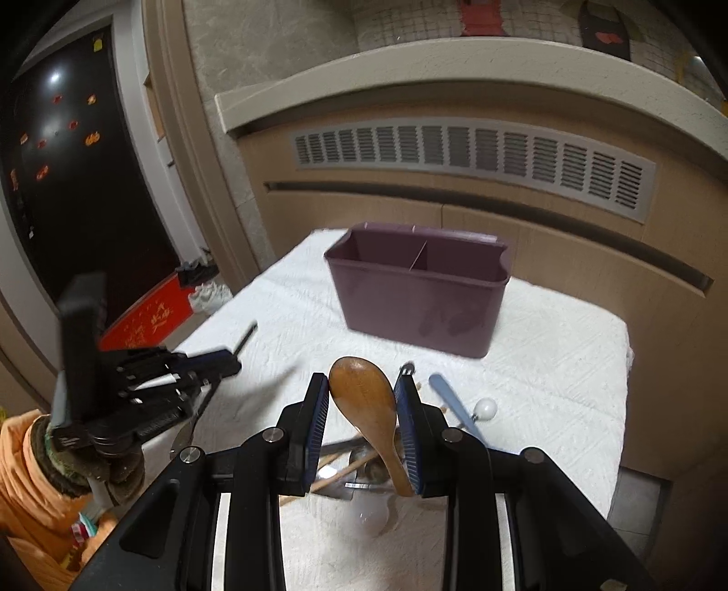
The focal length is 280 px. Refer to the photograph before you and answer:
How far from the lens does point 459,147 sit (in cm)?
30.4

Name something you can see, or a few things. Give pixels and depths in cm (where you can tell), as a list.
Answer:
- white cloth [545,364]: 26.1 cm
- caddy [419,291]: 26.0 cm
- wooden spoon [364,399]: 12.1 cm
- orange sleeve [22,477]

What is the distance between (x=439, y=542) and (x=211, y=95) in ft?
2.778

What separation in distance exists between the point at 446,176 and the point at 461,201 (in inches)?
1.75

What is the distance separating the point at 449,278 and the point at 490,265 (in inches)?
3.17

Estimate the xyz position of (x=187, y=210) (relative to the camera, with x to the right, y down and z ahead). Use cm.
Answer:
(-118.3, -66.3, 154.1)

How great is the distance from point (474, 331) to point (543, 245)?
177 mm

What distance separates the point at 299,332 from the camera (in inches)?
14.52

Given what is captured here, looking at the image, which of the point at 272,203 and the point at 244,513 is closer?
the point at 244,513

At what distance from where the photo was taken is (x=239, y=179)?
23.60 inches

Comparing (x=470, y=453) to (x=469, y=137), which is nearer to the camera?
(x=470, y=453)

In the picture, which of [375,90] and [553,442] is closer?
[553,442]

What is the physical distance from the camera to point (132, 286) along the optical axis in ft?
4.825

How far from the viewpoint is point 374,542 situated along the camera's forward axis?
169mm

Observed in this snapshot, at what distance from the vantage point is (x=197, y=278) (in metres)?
1.498

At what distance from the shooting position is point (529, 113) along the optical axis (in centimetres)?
21.8

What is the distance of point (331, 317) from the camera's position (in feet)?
1.244

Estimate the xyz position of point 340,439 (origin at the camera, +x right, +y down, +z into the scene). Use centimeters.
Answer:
(-2.2, 12.7, 24.9)
